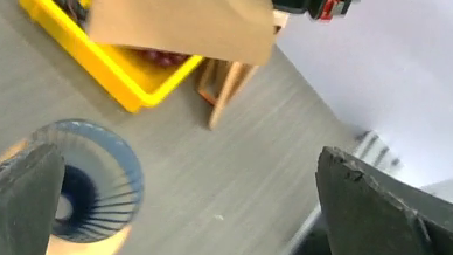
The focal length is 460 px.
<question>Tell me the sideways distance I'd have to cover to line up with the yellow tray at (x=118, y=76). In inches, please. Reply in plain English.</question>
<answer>I'd say 3.7 in to the left.</answer>
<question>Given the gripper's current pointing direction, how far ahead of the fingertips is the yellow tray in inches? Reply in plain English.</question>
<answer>About 12.0 in along the axis.</answer>
